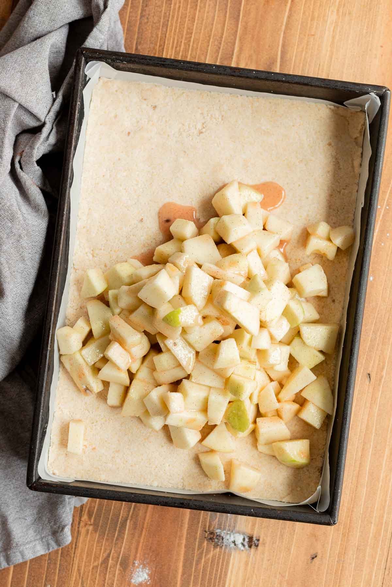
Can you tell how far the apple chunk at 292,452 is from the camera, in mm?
575 mm
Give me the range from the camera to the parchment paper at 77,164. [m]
0.58 m
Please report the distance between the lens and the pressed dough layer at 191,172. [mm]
594 mm
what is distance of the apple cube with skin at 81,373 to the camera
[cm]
58 cm
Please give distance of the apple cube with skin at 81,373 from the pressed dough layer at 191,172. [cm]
18 cm
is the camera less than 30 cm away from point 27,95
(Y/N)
N
